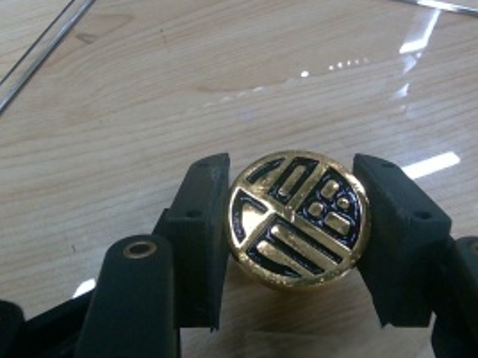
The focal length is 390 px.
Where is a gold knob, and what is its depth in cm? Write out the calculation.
Pixel: (298, 221)
Opposite edges: (227, 219), (368, 219)
Apparent size = 368 − 227 = 141 px
True size ≈ 3.1 cm
Distance = focal length × true size ÷ apparent size = 390 × 3.1 ÷ 141 = 8.6 cm
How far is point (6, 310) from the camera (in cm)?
5.9
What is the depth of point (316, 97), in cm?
14.3
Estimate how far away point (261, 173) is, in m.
0.09
